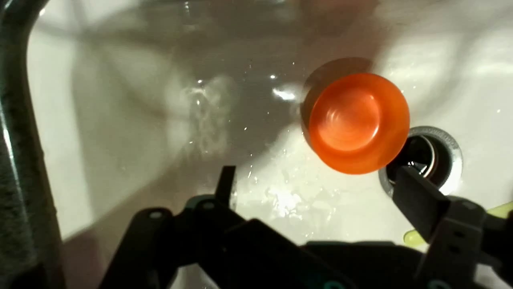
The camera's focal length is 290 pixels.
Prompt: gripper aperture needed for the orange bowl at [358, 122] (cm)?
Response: Something like 11.9 cm.

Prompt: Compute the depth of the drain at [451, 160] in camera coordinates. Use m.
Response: The camera is 0.385 m from the drain at [451, 160].

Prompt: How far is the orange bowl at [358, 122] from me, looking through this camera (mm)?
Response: 381 mm or so.

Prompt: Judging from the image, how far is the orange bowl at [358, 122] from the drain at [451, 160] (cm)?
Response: It's about 13.2 cm.

